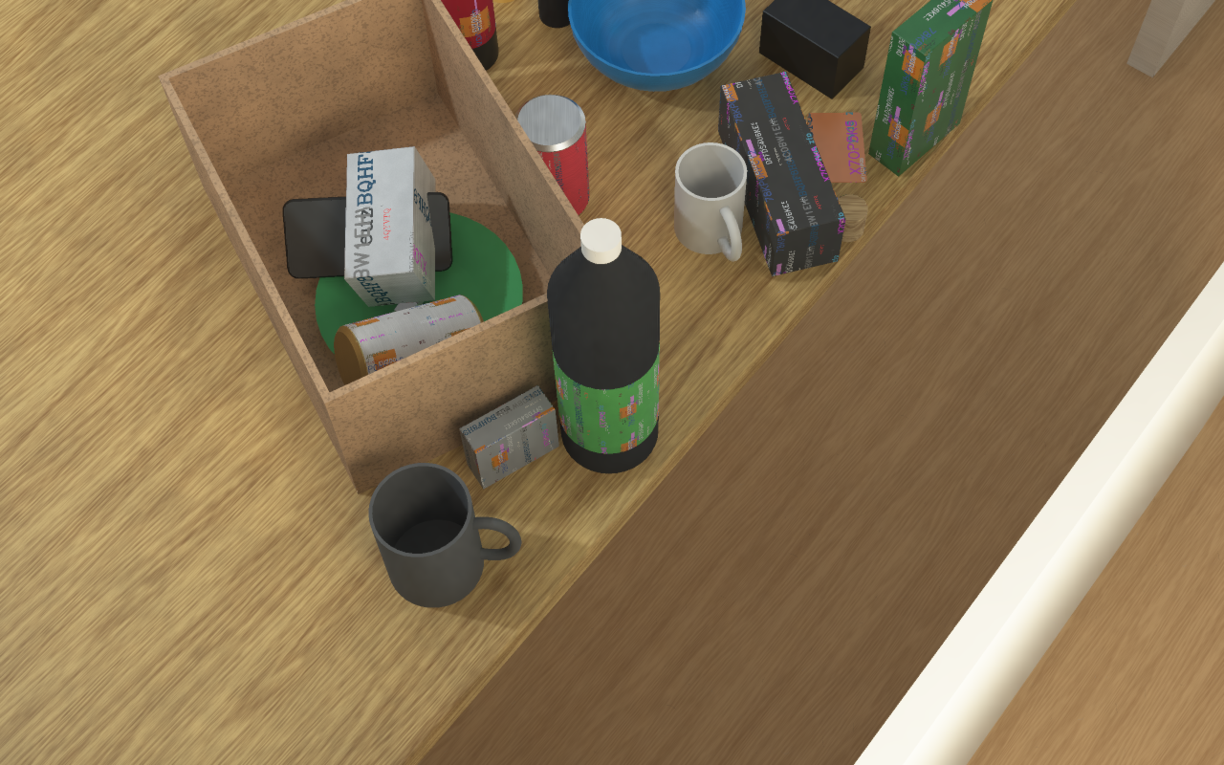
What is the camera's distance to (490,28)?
1622 mm

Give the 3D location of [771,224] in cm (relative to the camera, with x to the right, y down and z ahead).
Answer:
(14.6, -14.5, 148.6)

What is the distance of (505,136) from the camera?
4.771 ft

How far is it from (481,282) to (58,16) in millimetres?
576

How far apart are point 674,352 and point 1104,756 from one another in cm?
111.4

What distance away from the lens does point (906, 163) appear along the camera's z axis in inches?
62.19

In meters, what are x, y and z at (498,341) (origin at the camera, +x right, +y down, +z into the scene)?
(-0.094, -0.034, 1.341)

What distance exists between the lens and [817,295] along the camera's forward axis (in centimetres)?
154.3

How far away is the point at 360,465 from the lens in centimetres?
139.3

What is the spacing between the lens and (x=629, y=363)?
127.5 cm

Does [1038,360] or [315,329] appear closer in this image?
[315,329]

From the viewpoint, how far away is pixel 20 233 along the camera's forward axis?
1.58 meters

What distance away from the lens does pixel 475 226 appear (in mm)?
1543

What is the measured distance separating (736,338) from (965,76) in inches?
13.19

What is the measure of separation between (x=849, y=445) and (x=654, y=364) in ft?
3.99

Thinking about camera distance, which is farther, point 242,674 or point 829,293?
point 829,293

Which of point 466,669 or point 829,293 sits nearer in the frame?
point 466,669

